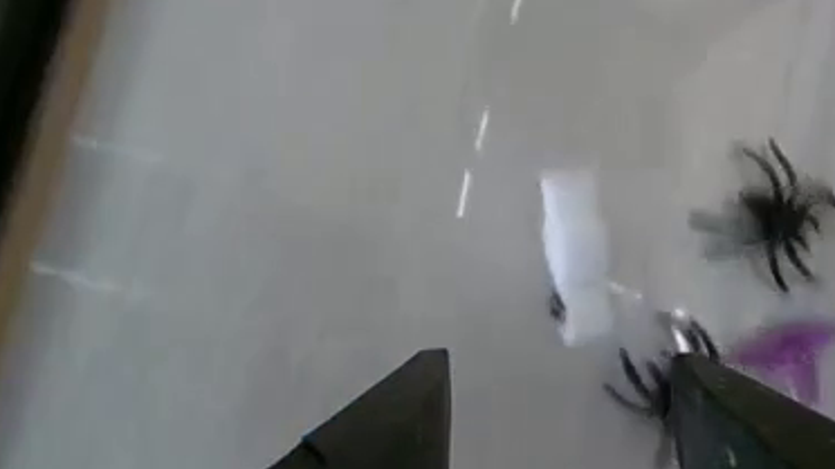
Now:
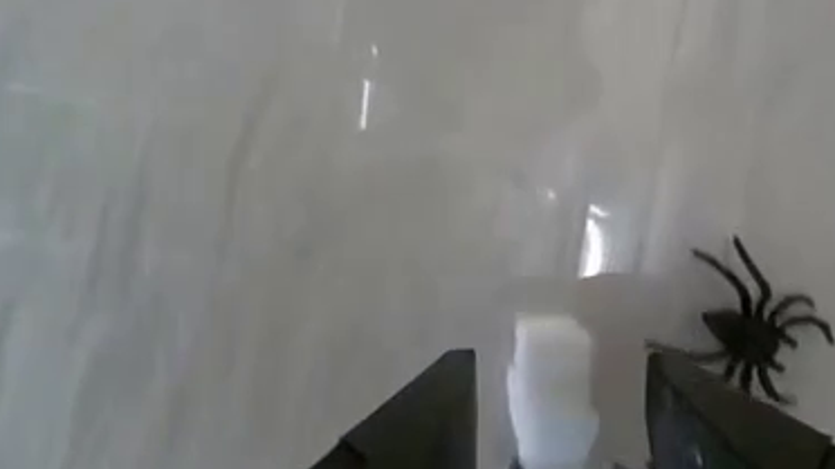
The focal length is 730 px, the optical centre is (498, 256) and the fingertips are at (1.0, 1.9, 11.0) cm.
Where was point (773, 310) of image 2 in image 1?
[801, 203]
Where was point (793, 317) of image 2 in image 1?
[816, 200]
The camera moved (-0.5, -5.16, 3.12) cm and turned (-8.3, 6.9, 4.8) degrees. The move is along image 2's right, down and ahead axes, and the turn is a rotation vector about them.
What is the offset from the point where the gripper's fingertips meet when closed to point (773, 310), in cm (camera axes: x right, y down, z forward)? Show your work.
In image 1: (801, 203)
Lens distortion: small
With the camera's turn undone = (801, 203) rotated by (8.3, -6.9, -4.8) degrees = (698, 78)
Parallax in y = 78 − 310 = -232 px
Pixels from centre = 78 − 256 = -178 px
Depth = (focal length × move down − pixels from centre × move ahead) ÷ parallax = (730 × (-5.16) − (-178) × 3.12) ÷ (-232) = (-3766.8 − (-555.36)) ÷ (-232) = -3211.44 ÷ (-232) = 13.8 cm
Right of the camera = (x − centre x) × depth ÷ focal length = (773 − 498) × 13.8 ÷ 730 = 5.2 cm
Down from the camera = (y − centre y) × depth ÷ focal length = (310 − 256) × 13.8 ÷ 730 = 1.0 cm
Offset = (right, down, depth) − fingertips = (5.2, 1.0, 13.8) − (1.0, 1.9, 11.0) = (4.2, -0.9, 2.8) cm
Between the fingers? no
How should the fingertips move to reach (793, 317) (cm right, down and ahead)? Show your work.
In image 1: (816, 200)
Lens distortion: small
With the camera's turn undone = (816, 200) rotated by (8.3, -6.9, -4.8) degrees = (712, 74)
Parallax in y = 74 − 317 = -243 px
Pixels from centre = 74 − 256 = -182 px
Depth = (focal length × move down − pixels from centre × move ahead) ÷ parallax = (730 × (-5.16) − (-182) × 3.12) ÷ (-243) = (-3766.8 − (-567.84)) ÷ (-243) = -3198.96 ÷ (-243) = 13.2 cm
Right of the camera = (x − centre x) × depth ÷ focal length = (793 − 498) × 13.2 ÷ 730 = 5.3 cm
Down from the camera = (y − centre y) × depth ÷ focal length = (317 − 256) × 13.2 ÷ 730 = 1.1 cm
Offset = (right, down, depth) − fingertips = (5.3, 1.1, 13.2) − (1.0, 1.9, 11.0) = (4.3, -0.8, 2.2) cm
Between the fingers? no
